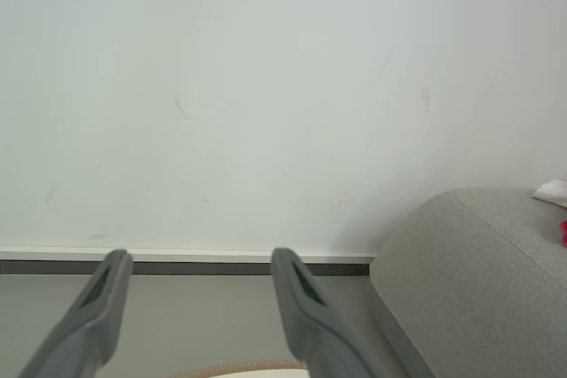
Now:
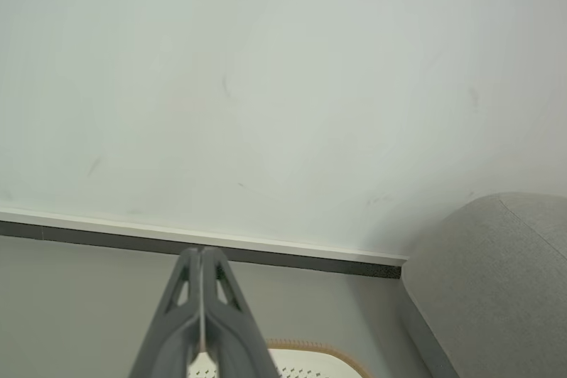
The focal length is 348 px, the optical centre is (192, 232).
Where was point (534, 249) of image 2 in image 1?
[492, 245]
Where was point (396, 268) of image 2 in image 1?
[365, 265]
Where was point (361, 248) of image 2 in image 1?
[330, 250]
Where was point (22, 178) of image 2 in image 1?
out of view
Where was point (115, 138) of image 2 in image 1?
[69, 164]
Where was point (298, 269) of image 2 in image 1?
[270, 276]
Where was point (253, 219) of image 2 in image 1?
[220, 233]
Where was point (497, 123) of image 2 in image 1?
[448, 120]
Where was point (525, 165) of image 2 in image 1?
[477, 157]
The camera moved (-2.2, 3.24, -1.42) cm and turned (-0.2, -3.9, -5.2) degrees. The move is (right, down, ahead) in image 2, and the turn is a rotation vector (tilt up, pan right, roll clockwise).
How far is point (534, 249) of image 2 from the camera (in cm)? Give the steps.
Match in image 1: (492, 245)
Lens distortion: too large to triangulate
Depth by eye ≈ 46.9 cm
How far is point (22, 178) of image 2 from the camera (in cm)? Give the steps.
Match in image 1: out of view, so can't triangulate
Depth by eye ≈ 65.5 cm
